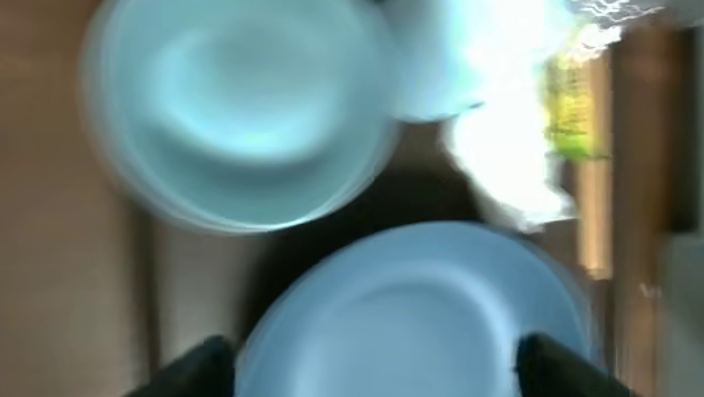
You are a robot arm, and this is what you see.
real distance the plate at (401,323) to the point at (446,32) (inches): 6.4
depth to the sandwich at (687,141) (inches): Sandwich not visible
